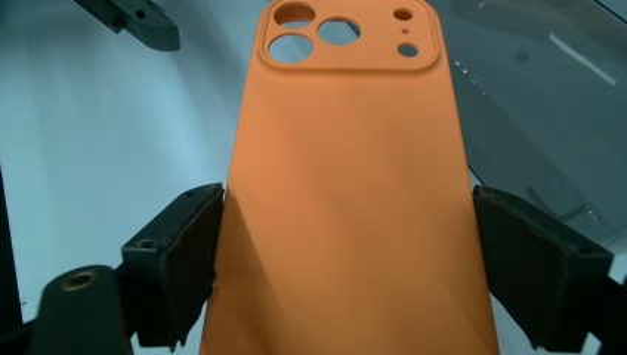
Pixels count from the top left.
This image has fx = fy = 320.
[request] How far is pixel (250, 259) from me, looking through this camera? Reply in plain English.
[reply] Seen from the camera, pixel (250, 259) lies at a depth of 7.6 cm.
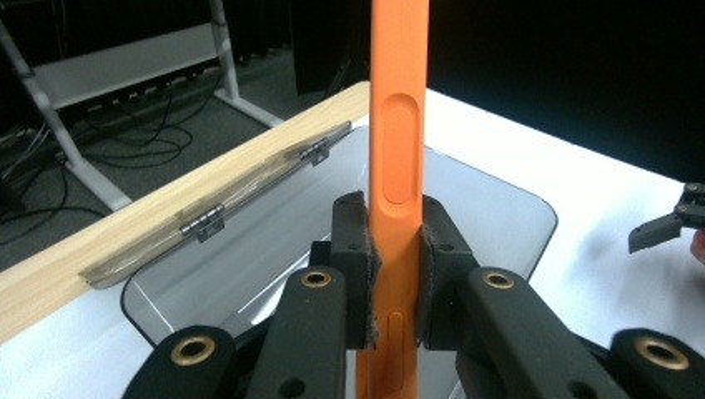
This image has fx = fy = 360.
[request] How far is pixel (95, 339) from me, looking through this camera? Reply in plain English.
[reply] Seen from the camera, pixel (95, 339) lies at a depth of 26.5 cm.
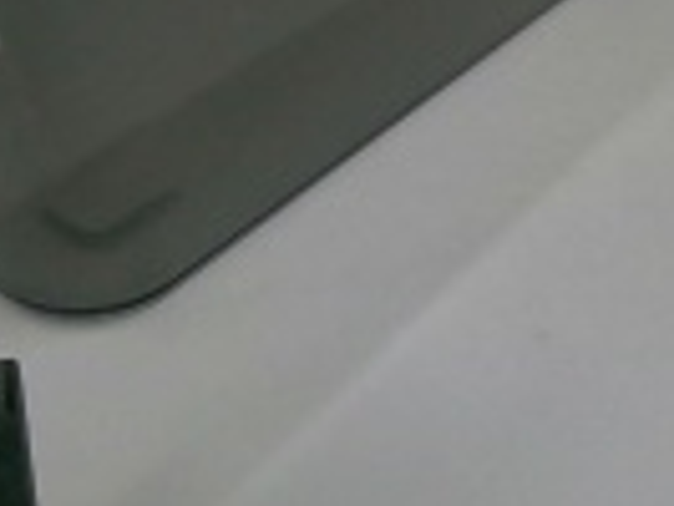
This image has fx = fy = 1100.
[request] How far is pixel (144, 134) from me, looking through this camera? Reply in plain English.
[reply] Seen from the camera, pixel (144, 134) lies at a depth of 19.5 cm.
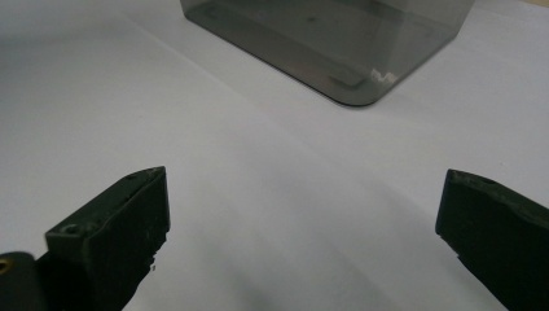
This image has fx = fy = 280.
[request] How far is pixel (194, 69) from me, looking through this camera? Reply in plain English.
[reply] Seen from the camera, pixel (194, 69) lies at a depth of 22.6 cm.
